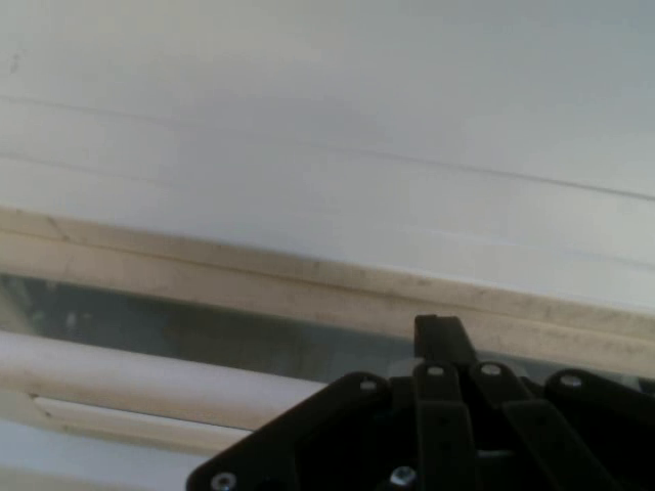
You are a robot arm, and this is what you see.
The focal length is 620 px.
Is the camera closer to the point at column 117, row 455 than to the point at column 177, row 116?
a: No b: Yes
a: No

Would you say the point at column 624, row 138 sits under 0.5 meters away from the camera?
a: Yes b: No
a: Yes

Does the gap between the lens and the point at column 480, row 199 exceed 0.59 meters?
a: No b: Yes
a: No

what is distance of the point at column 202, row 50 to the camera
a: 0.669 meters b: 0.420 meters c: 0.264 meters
c: 0.264 meters

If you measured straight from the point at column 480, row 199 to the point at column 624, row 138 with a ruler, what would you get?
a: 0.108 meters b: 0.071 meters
b: 0.071 meters

